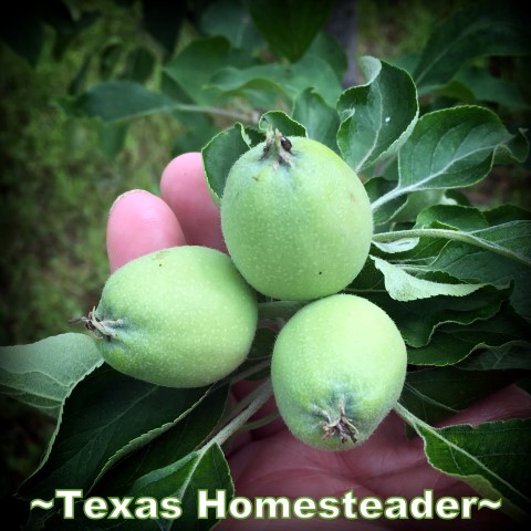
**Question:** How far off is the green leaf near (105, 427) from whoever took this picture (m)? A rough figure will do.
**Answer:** About 0.25 m

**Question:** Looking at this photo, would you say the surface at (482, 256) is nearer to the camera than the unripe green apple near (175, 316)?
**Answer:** No

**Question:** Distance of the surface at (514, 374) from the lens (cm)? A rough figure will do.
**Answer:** About 26 cm

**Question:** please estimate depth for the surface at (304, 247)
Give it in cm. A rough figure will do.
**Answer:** About 22 cm

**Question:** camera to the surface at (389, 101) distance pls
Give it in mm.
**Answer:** About 262 mm

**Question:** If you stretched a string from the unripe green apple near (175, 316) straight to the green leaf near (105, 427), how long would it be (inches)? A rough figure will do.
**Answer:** About 2 in

